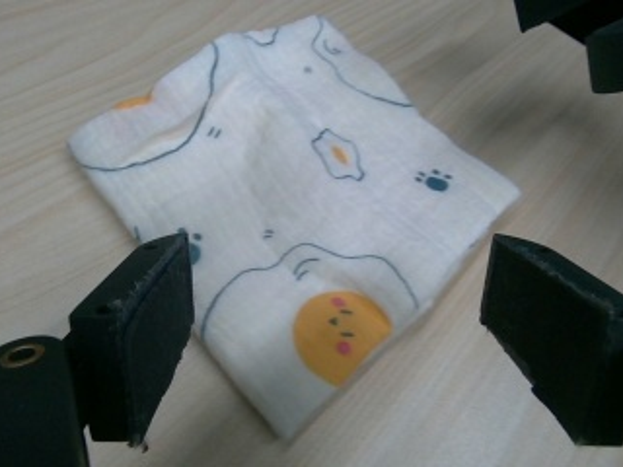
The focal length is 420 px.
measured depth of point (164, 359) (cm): 7.5
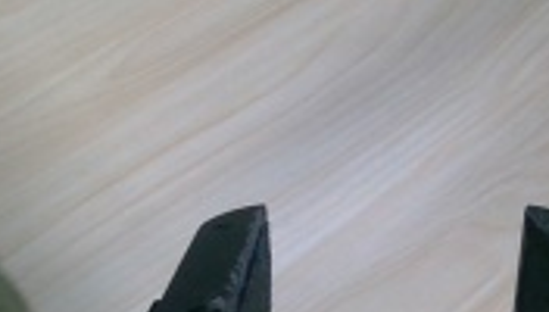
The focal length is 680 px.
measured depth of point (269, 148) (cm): 31.7
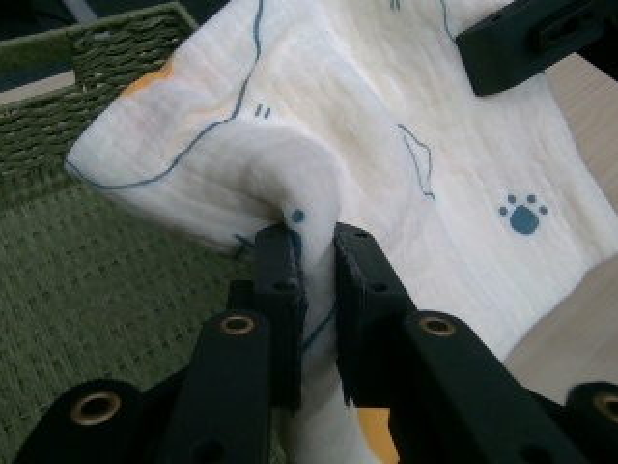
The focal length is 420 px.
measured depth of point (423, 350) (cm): 6.6
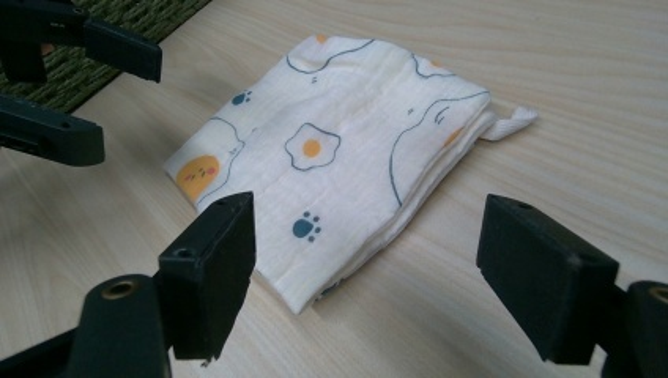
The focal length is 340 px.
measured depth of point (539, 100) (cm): 18.5
